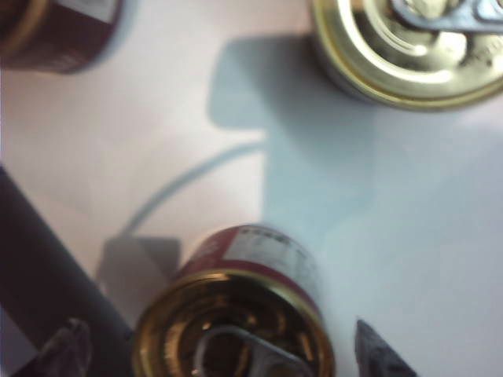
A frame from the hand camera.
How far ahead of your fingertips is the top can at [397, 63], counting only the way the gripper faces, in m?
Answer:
The top can at [397, 63]: 0.019 m.
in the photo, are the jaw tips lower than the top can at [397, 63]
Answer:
Yes.
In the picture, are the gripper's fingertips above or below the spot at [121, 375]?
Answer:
In the picture, the gripper's fingertips are above the spot at [121, 375].
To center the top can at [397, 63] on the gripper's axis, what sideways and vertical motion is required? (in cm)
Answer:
Move 3.9 cm to the right and 6.4 cm up.
